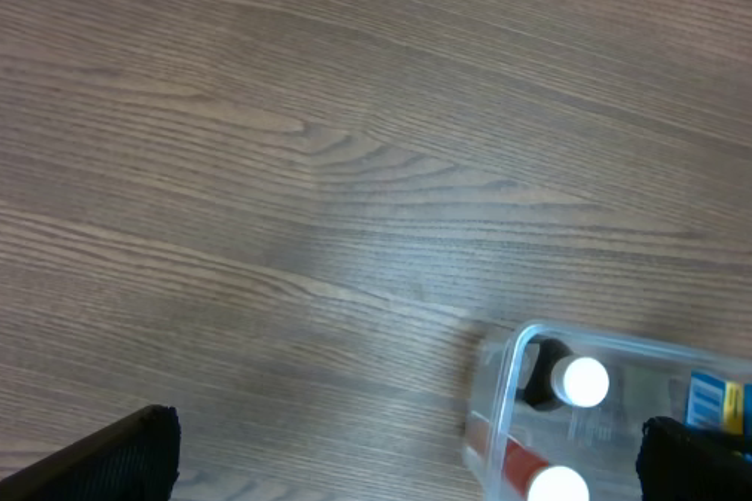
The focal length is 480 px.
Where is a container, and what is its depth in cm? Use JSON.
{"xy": [572, 437], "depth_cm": 40.9}
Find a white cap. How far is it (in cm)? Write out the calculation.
Position in the image: (559, 494)
Edge pixels: (528, 497), (589, 497)
Apparent size = 589 - 528 = 61 px
Actual size ≈ 3.1 cm
Distance = focal length · actual size / apparent size = 480 · 3.1 / 61 = 24.4 cm
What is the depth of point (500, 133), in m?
0.421
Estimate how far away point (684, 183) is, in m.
0.447
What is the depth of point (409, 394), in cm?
39.2
